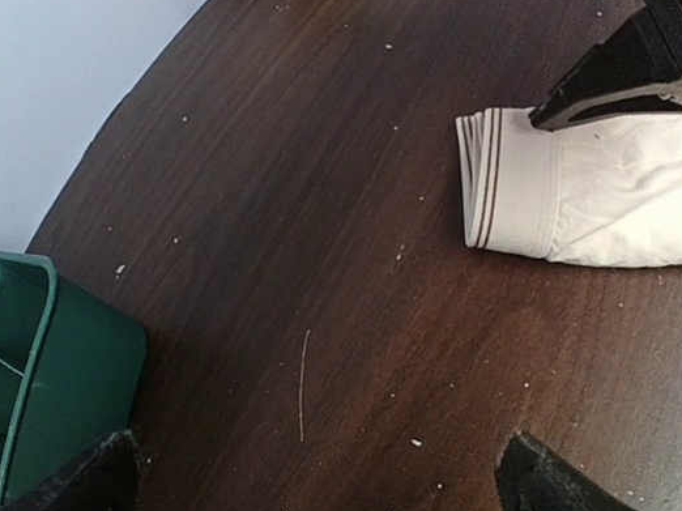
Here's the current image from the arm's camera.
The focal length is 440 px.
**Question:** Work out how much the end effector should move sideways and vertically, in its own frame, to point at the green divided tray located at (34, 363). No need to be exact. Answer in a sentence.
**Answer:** Go 135 mm to the left and 41 mm down.

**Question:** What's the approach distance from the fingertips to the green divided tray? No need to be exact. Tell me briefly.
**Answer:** 70 mm ahead.

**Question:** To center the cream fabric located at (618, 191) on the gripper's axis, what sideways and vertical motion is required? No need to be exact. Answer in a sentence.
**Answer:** To center the cream fabric located at (618, 191) on the tool axis, the gripper moves 131 mm to the right and 39 mm up.

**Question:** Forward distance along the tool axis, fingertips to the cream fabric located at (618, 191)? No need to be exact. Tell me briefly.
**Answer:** Roughly 91 mm.

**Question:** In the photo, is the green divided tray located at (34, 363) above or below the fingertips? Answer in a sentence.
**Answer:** In the photo, the green divided tray located at (34, 363) is above the fingertips.

